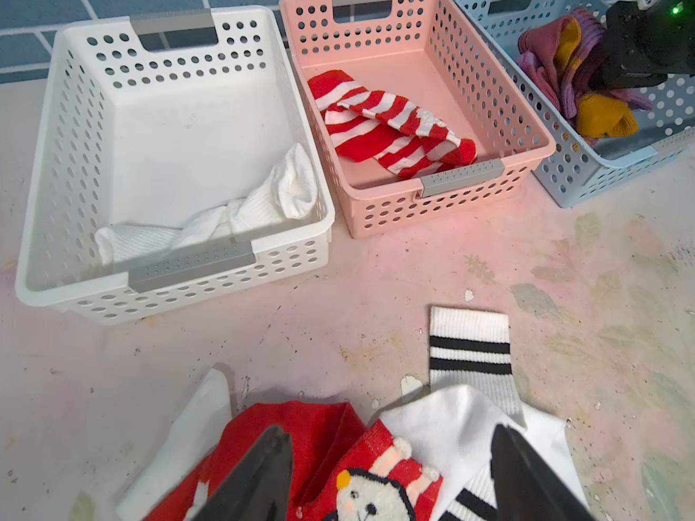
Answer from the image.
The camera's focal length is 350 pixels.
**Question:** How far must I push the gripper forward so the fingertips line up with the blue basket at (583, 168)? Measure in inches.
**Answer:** 11 inches

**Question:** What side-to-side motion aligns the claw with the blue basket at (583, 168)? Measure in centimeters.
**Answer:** 19 centimeters to the right

